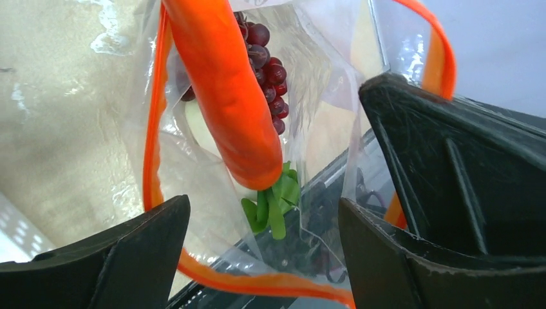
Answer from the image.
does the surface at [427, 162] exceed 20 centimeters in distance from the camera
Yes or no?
No.
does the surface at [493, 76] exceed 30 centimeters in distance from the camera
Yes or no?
Yes.
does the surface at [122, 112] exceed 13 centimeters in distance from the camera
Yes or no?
Yes.
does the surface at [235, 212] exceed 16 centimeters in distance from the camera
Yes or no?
Yes.
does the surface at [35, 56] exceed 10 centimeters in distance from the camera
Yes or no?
Yes.
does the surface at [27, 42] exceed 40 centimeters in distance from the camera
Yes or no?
No.
